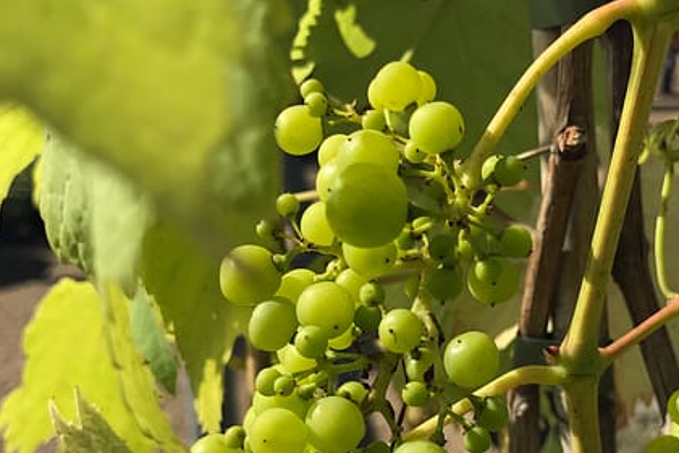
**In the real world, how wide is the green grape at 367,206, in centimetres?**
About 1.4 cm.

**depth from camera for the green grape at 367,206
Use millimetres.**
About 262 mm.

